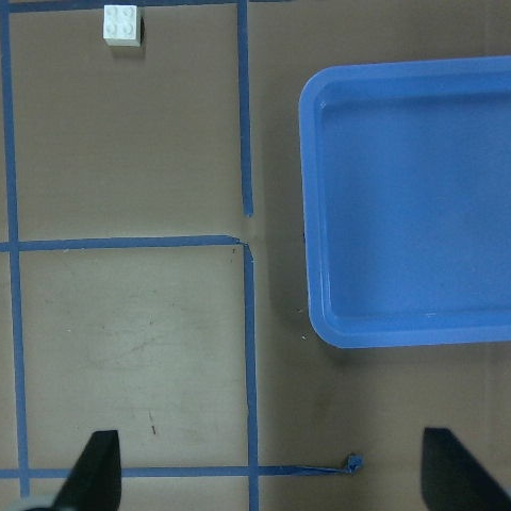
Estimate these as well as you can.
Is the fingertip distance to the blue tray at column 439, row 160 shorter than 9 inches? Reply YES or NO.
NO
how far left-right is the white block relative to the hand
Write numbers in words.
five inches left
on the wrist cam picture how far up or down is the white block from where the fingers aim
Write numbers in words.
ten inches up
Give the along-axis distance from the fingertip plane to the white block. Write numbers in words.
fourteen inches
